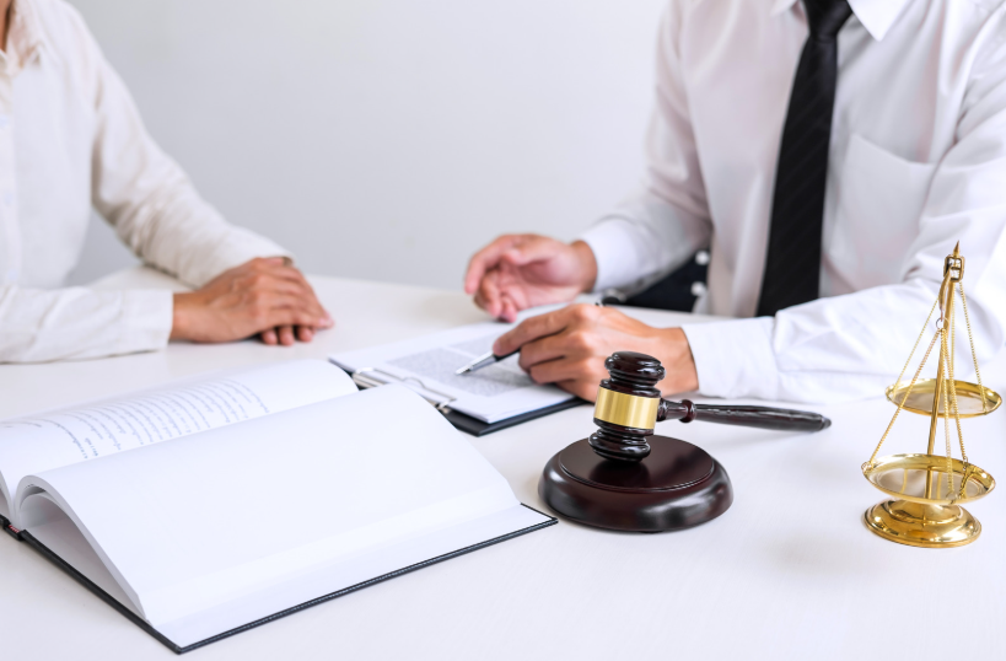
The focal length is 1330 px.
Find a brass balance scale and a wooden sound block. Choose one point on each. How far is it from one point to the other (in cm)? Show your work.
Brass balance scale: at (934, 472), depth: about 70.7 cm
Wooden sound block: at (636, 488), depth: about 71.4 cm
Gap across the image: about 15.8 cm
Depth gap = 71.4 - 70.7 = 0.7 cm
Straight-line distance = sqrt(gap across the image^2 + depth gap^2) = sqrt(15.8^2 + 0.7^2) = 15.8 cm
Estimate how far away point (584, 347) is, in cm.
90.5
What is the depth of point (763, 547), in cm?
70.3
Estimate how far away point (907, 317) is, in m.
0.950
